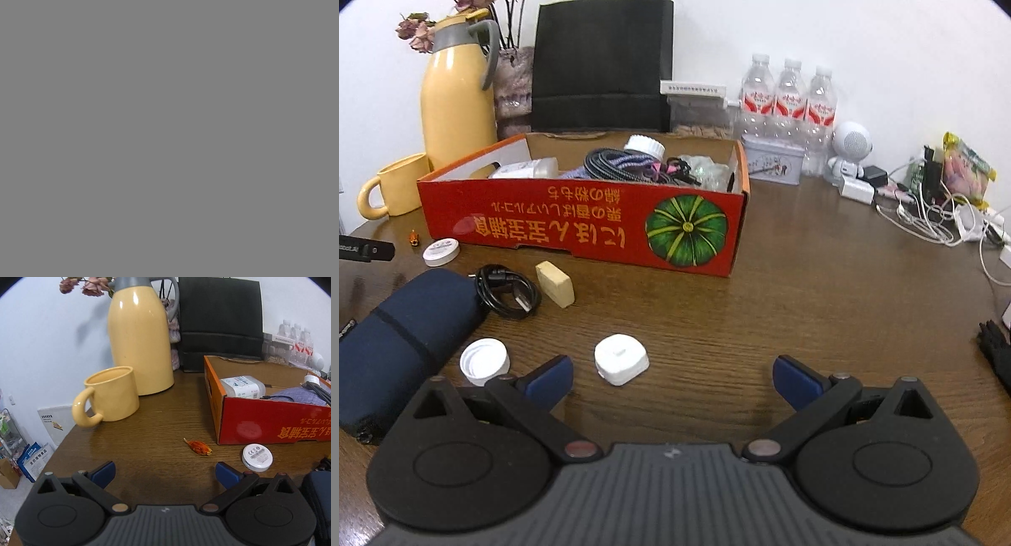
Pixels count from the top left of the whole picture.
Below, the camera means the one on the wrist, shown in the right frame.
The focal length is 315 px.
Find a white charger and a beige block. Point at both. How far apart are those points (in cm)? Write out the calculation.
White charger: at (622, 359), depth ≈ 15.6 cm
Beige block: at (554, 284), depth ≈ 19.1 cm
Gap across the image ≈ 6.3 cm
Depth gap = 19.1 - 15.6 = 3.5 cm
Distance = sqrt(gap across the image^2 + depth gap^2) = sqrt(6.3^2 + 3.5^2) = 7.2 cm
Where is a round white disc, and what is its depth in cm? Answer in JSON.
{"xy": [441, 251], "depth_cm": 23.7}
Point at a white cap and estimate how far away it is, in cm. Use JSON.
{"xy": [485, 361], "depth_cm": 14.7}
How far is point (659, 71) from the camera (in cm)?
41.7
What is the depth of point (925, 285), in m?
0.255
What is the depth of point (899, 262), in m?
0.290
